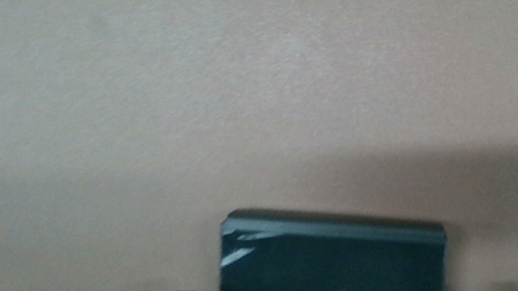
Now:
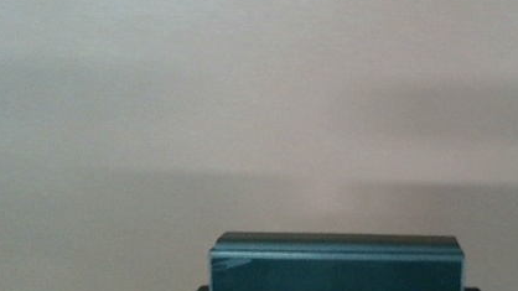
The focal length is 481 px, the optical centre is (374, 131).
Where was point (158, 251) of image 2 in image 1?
out of view
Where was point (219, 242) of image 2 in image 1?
moved
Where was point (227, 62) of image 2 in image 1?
out of view
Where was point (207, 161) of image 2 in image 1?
out of view
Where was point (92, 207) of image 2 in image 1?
out of view
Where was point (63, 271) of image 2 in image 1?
out of view
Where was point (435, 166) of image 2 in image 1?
out of view
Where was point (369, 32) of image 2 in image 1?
out of view
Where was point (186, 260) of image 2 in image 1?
out of view
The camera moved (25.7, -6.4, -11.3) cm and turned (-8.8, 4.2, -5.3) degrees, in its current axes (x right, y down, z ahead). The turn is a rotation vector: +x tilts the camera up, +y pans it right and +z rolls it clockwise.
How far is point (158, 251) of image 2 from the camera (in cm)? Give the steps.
In image 1: out of view, so can't triangulate
Depth: about 27.9 cm
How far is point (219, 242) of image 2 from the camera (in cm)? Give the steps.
In image 1: it moved, so can't triangulate
Depth: about 13.8 cm
